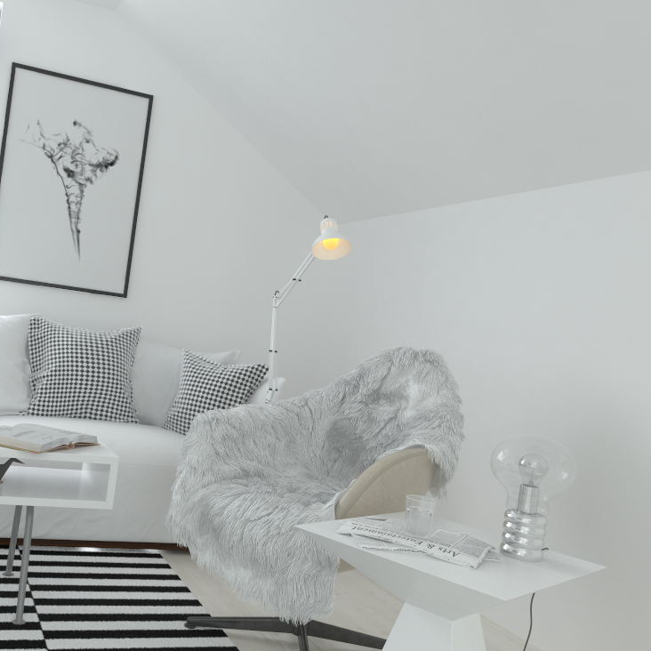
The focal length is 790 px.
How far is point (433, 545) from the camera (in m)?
1.776
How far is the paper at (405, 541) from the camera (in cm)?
178.8
